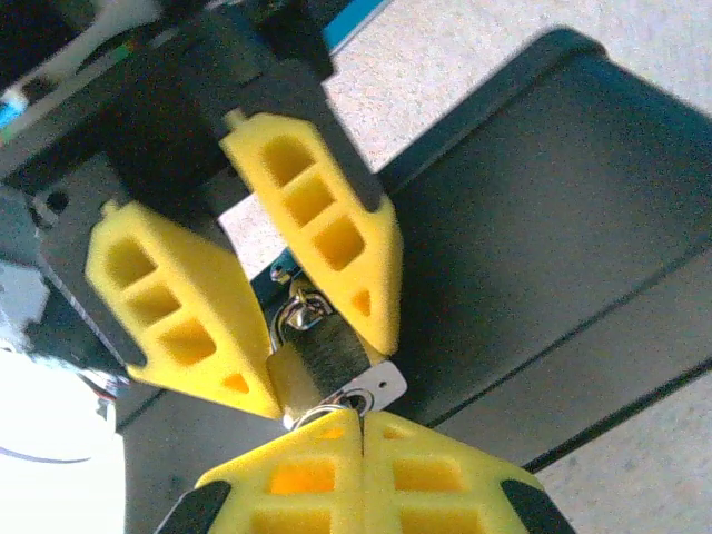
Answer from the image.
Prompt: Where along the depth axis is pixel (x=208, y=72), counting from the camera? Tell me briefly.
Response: About 9.9cm from the camera.

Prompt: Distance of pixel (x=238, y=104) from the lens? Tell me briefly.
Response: Around 9.9cm.

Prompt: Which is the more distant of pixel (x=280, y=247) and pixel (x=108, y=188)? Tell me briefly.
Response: Pixel (x=280, y=247) sits farther back.

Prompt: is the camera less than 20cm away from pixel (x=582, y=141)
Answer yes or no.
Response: yes

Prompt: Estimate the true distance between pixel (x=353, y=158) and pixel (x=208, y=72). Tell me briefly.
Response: Close to 3.8cm.

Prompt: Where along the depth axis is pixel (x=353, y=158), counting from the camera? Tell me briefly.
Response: Somewhere near 10.0cm.

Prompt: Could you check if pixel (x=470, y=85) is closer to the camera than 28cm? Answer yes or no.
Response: no

